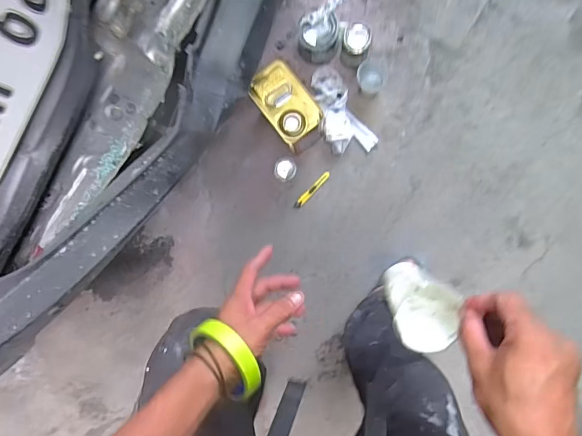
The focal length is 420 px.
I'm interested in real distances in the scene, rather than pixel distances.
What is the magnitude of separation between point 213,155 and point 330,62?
0.379 meters

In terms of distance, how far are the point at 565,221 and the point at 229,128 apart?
0.896 m

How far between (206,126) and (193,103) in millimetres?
38

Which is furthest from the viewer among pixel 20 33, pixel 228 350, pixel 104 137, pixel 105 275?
pixel 105 275

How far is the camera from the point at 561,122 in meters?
1.020

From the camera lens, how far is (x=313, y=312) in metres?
1.120

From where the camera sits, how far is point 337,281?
1109mm

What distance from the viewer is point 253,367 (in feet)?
1.351

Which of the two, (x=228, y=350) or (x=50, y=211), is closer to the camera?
(x=228, y=350)

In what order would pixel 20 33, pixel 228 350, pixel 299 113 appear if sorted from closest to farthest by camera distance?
pixel 228 350, pixel 20 33, pixel 299 113

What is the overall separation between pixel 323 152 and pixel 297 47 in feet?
0.881

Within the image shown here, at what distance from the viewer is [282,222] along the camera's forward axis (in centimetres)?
111.0

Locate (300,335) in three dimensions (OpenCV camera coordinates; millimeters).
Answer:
(24, 315, 1119)

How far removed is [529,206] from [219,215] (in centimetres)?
80.3

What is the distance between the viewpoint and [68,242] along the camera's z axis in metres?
0.647

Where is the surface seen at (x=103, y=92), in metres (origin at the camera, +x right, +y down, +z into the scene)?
(-0.291, -0.194, 0.647)

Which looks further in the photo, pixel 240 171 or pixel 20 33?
pixel 240 171

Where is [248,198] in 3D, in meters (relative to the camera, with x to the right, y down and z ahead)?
(-0.112, -0.051, 1.107)

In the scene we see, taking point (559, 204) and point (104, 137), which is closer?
point (104, 137)

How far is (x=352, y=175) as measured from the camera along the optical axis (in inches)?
42.11

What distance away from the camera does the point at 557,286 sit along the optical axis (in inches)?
42.59

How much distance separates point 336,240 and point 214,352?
0.717 m

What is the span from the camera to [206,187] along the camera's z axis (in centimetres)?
110.3
